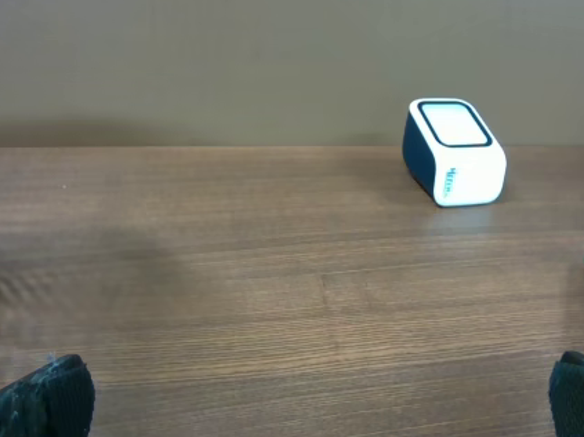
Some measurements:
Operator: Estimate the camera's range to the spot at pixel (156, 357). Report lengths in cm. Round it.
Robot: roughly 30 centimetres
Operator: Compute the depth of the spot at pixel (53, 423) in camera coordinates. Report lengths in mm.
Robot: roughly 83 millimetres
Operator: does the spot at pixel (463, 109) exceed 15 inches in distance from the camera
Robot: yep
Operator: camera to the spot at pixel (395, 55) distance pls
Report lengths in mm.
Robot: roughly 568 millimetres
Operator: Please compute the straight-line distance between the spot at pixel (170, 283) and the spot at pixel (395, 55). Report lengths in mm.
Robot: roughly 402 millimetres
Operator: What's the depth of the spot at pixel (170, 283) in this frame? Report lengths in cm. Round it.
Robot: roughly 37 centimetres
